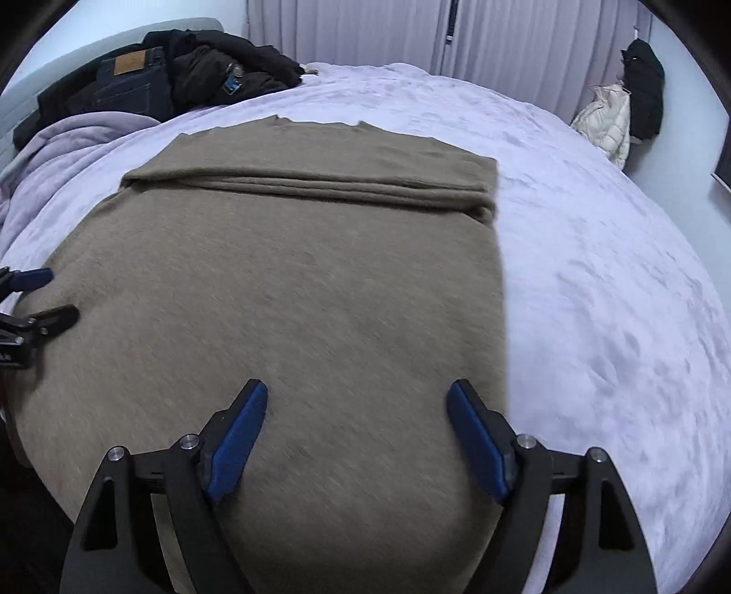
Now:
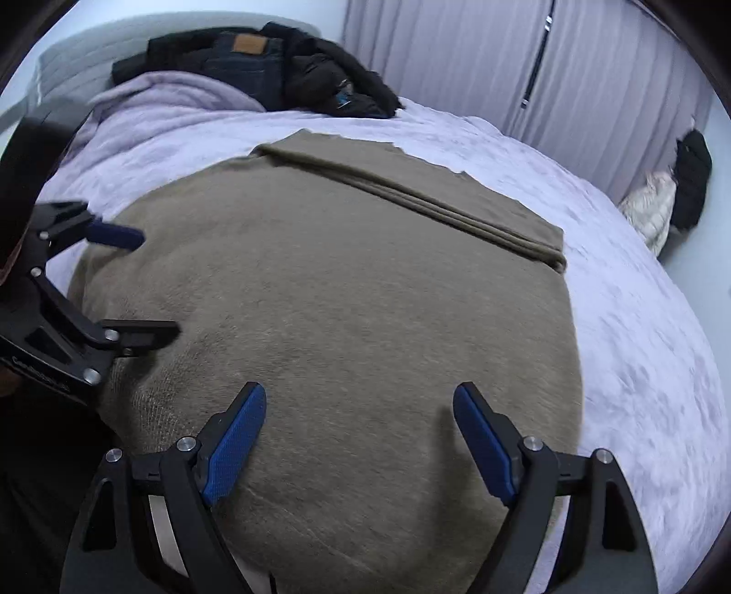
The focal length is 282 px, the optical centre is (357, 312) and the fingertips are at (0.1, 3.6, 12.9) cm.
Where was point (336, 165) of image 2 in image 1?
[196, 170]
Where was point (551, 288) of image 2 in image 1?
[474, 246]
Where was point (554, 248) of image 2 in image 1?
[475, 189]
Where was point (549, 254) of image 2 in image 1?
[465, 199]
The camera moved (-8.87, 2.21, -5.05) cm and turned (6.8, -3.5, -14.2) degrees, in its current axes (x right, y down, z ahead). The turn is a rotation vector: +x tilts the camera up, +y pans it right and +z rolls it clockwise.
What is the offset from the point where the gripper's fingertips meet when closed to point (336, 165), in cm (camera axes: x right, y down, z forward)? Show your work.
Match in image 1: (196, 170)
Lens distortion: too large to triangulate
Estimated depth ~ 28.1 cm
Right of the camera ~ -2.3 cm
Down from the camera ~ -16.3 cm
From the fingertips = (right, down, depth) - fingertips = (-2.3, -16.3, 28.1) - (0.1, 3.6, 12.9) = (-2.4, -19.9, 15.2) cm
Between the fingers? no
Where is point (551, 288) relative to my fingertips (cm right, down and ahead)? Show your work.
Match in image 1: (474, 246)
Lens distortion: too large to triangulate
Estimated depth ~ 20.5 cm
Right of the camera ~ 17.1 cm
Down from the camera ~ -2.1 cm
From the fingertips = (right, down, depth) - fingertips = (17.1, -2.1, 20.5) - (0.1, 3.6, 12.9) = (17.0, -5.7, 7.6) cm
Between the fingers? no
